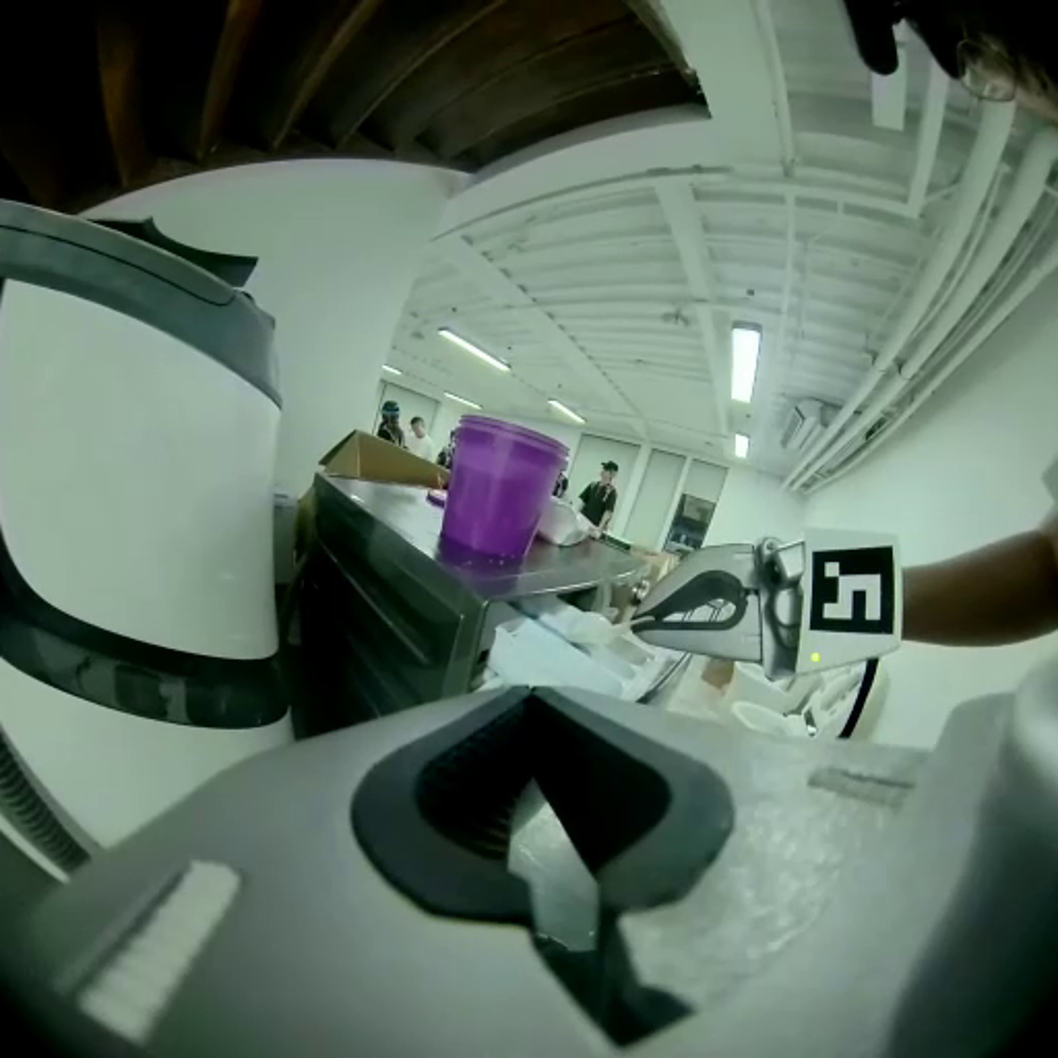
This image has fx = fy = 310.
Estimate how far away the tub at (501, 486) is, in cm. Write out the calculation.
Actual size ≈ 13.3 cm
Opposite edges: (452, 473), (547, 505)
Apparent size = √((547 − 452)² + (505 − 473)²) = 100 px
Depth = focal length × actual size ÷ apparent size = 310 × 13.3 ÷ 100 = 41.2 cm
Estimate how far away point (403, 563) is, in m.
0.343
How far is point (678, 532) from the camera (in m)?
4.481
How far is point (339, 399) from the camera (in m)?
1.352
